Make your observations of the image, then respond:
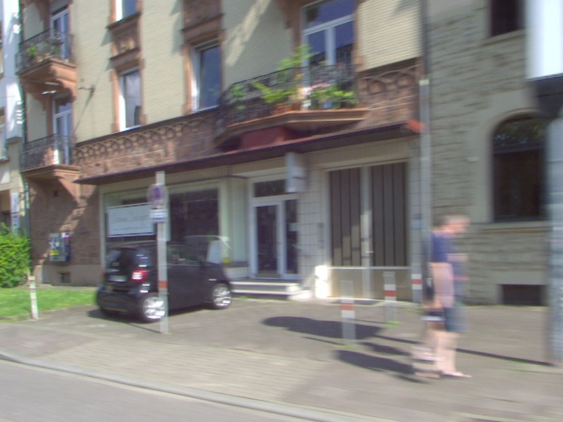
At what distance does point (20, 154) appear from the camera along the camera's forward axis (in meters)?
20.6

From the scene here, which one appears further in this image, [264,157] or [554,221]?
[264,157]

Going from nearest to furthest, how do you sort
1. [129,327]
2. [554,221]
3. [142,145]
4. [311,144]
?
[554,221] → [129,327] → [311,144] → [142,145]

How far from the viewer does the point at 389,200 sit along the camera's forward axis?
38.7 ft

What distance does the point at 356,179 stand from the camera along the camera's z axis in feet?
40.4

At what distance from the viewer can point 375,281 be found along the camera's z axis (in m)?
11.9

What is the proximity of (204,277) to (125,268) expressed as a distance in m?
1.75

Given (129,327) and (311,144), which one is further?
(311,144)

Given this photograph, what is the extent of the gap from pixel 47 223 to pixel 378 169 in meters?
13.8

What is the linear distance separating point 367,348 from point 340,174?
6180 millimetres

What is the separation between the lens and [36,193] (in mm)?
20216

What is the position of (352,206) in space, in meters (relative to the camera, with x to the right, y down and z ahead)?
(1.70, -0.08, 12.30)

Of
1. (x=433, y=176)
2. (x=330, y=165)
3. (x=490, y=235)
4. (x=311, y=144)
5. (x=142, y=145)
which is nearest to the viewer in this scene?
(x=490, y=235)

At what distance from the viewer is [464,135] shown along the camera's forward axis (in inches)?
417

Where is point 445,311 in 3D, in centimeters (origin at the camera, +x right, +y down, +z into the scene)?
(176, 104, 545)

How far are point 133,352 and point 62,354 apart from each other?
108 centimetres

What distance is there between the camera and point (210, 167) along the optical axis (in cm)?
1465

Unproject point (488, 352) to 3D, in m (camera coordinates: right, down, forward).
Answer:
(2.65, 1.76, 6.50)

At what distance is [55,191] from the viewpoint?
19.5m

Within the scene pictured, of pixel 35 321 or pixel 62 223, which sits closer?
pixel 35 321

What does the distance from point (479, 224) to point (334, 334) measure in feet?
13.9

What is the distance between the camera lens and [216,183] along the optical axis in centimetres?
1541

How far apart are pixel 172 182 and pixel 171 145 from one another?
107 centimetres
